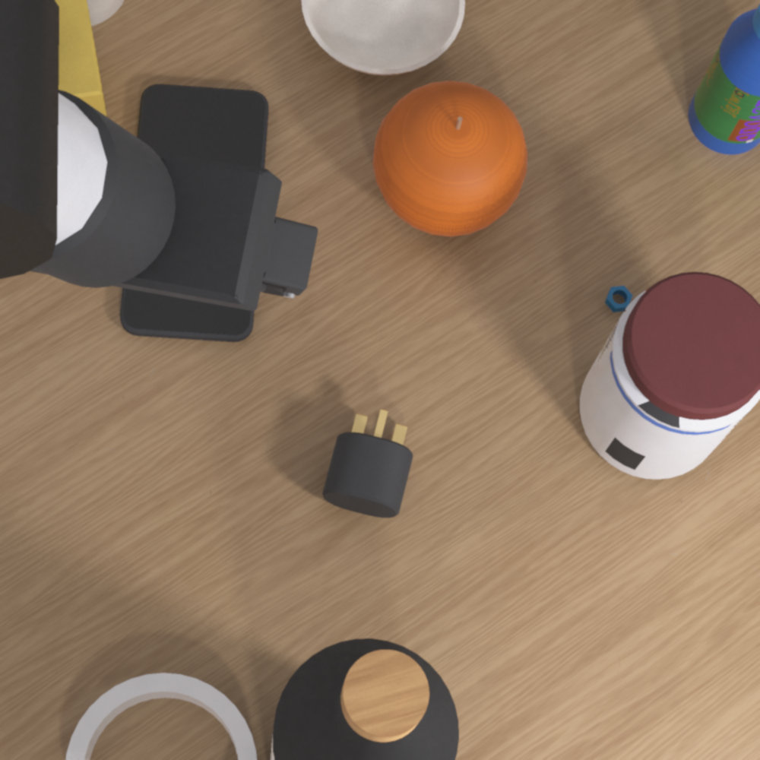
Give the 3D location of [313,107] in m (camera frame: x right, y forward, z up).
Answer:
(-0.038, 1.010, 0.156)

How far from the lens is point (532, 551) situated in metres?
0.939

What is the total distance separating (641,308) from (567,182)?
0.171 metres

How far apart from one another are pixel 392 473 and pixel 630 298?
176 millimetres

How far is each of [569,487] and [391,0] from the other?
305 mm

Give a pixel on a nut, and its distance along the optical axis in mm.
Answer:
[623, 293], 983 mm

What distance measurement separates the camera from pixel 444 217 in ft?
3.082

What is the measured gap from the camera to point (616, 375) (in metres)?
0.868

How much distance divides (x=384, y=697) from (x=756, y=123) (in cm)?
49.3

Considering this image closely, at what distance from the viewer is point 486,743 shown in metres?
0.907

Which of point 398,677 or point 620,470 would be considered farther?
point 620,470

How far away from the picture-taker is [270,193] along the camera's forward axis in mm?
657

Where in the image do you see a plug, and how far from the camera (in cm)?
(368,470), 91.0 cm

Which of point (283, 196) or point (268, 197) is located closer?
point (268, 197)

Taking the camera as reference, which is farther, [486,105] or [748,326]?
[486,105]

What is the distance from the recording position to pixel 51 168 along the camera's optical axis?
51.6cm

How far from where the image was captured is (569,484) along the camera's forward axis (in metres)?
0.952

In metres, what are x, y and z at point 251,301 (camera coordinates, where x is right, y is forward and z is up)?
(-0.048, 0.657, 0.029)

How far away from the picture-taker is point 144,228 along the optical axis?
0.625 m
